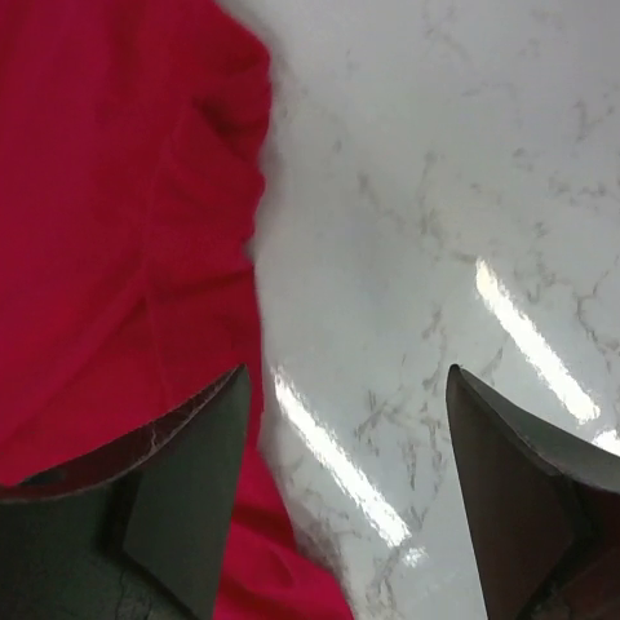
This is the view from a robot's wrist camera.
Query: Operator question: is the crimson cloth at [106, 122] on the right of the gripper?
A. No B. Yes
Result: A
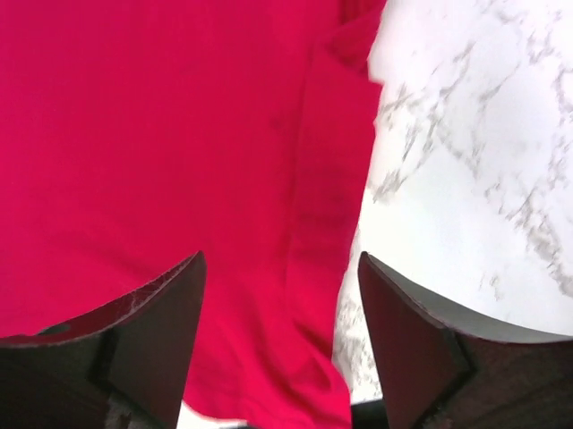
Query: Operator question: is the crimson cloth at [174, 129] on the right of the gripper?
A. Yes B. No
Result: B
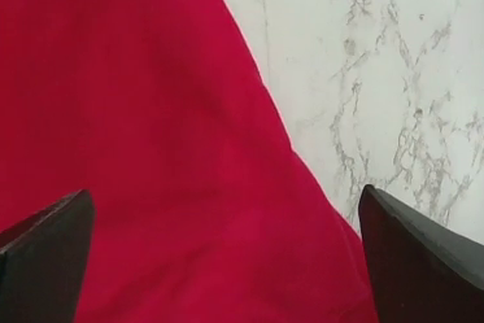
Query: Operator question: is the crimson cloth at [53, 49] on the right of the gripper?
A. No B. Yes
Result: A
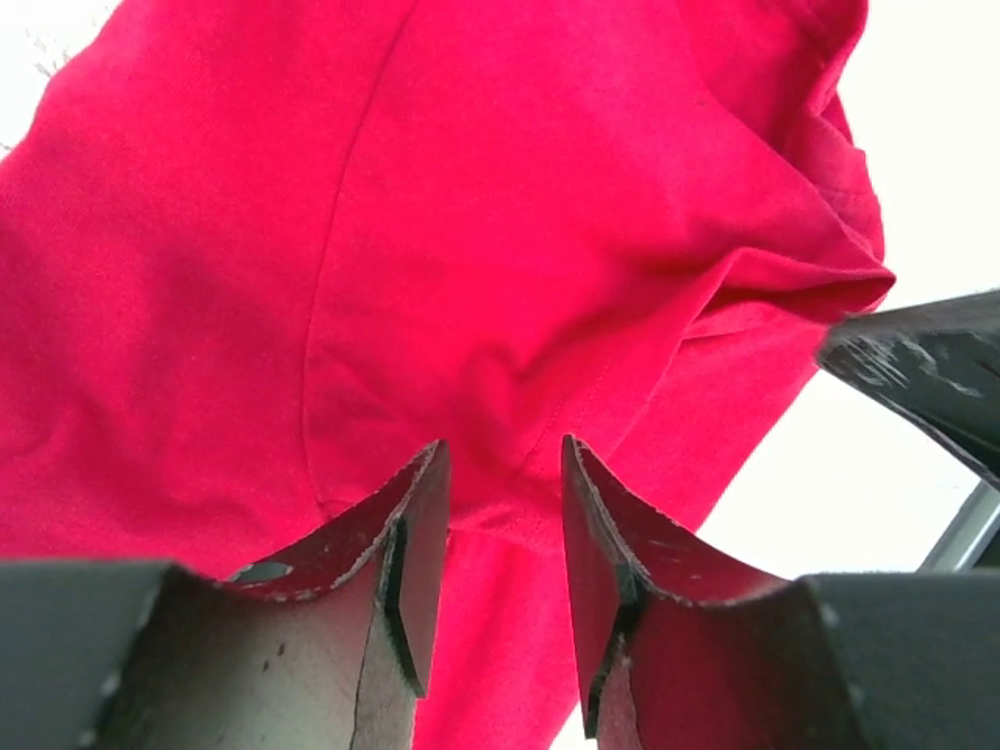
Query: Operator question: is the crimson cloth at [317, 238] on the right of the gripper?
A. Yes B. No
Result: B
